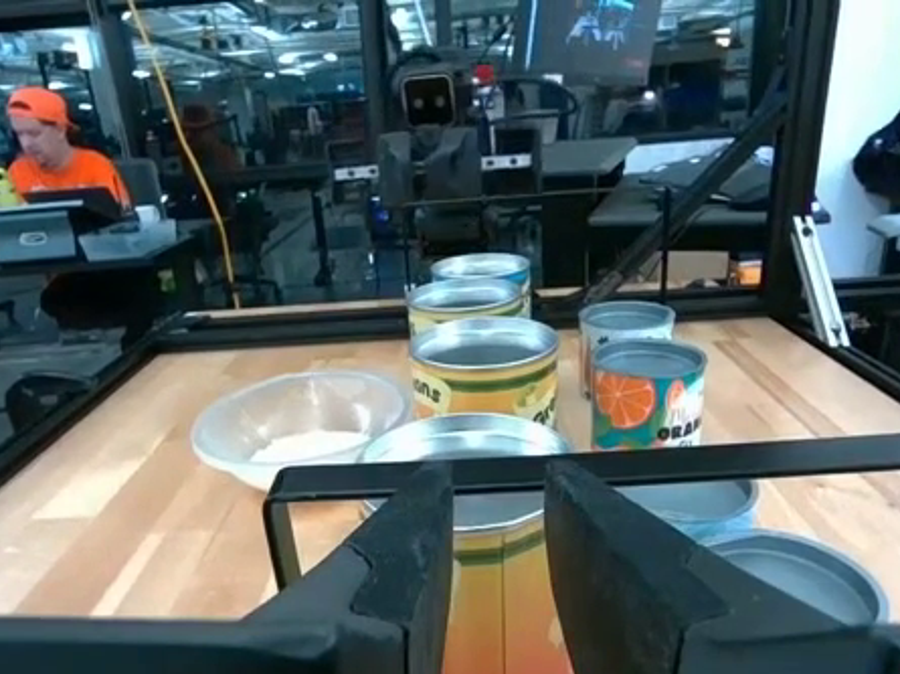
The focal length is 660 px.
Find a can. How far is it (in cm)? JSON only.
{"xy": [646, 403], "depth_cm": 35.3}
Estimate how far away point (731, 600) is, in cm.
6.2
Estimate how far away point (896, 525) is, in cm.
37.9
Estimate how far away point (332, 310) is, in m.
0.818
